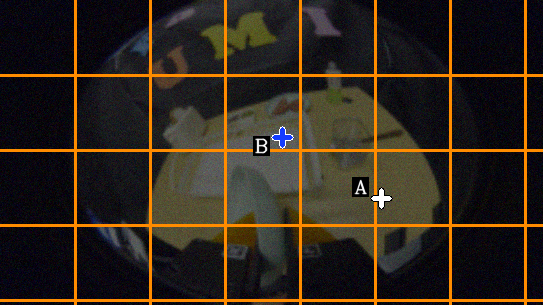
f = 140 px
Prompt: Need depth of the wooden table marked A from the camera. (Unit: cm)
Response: 21.1 centimetres

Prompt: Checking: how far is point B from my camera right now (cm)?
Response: 42.6 centimetres

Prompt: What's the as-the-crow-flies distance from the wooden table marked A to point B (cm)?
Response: 34.3 centimetres

